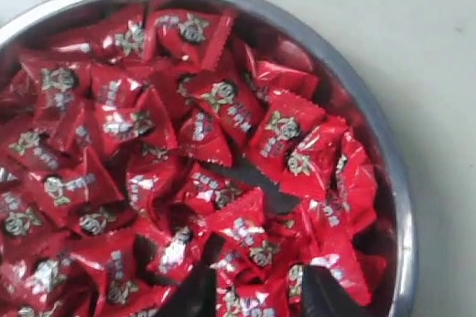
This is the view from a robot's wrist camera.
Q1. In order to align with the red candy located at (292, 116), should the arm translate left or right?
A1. right

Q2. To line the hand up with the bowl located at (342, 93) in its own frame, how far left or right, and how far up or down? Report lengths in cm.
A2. right 3.7, up 3.8

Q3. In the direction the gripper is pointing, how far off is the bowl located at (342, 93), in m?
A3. 0.093

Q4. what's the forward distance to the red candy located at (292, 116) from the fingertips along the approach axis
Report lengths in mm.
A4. 102

